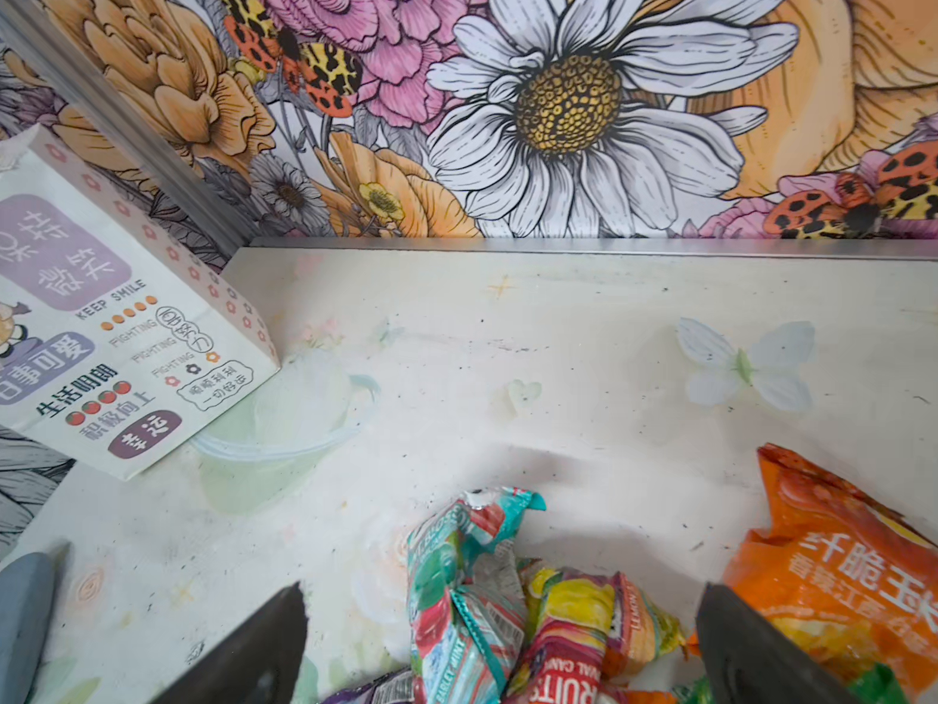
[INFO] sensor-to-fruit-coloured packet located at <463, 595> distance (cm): 22.8
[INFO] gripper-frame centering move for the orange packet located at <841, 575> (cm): 16.6 to the right, 7.8 down
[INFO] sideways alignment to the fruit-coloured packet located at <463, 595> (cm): 2.0 to the left
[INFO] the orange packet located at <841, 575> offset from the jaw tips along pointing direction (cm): 6.9
